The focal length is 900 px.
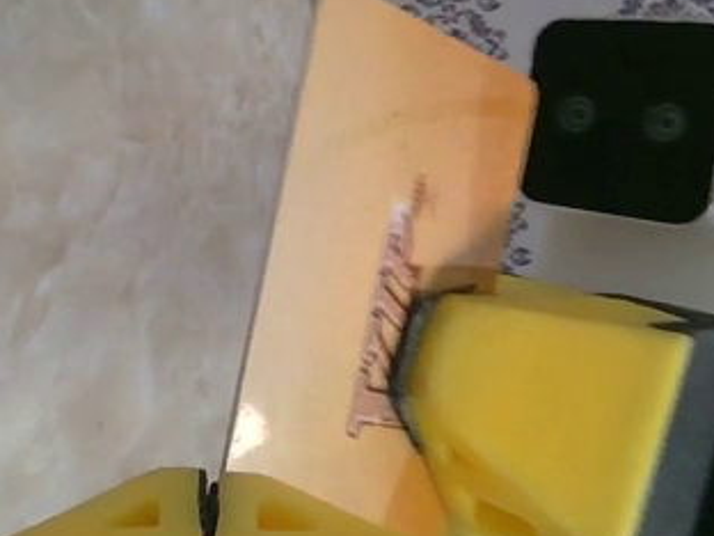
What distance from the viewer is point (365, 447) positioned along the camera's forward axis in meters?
0.120

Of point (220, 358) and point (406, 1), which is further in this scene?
point (406, 1)

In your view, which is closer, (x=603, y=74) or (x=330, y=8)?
(x=330, y=8)

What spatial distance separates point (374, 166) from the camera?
4.33 inches

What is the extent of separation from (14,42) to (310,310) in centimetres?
27.0

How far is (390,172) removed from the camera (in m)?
0.113

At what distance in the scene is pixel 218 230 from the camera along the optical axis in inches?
18.52

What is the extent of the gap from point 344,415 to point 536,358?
27 mm

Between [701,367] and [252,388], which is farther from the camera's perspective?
[701,367]

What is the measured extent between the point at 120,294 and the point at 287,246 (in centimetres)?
30.4

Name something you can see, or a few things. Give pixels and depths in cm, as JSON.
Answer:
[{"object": "card", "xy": [367, 230], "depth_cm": 11.1}]

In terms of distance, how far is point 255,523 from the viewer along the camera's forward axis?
0.263ft

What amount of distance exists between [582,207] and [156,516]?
140 millimetres

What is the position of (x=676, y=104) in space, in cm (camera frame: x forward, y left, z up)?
(19.2, -6.4, 3.3)

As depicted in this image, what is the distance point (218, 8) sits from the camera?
474 millimetres

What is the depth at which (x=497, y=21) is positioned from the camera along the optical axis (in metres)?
0.607

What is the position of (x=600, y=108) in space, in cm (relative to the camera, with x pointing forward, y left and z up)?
(19.9, -5.1, 3.4)

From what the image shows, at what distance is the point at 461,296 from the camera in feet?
0.412
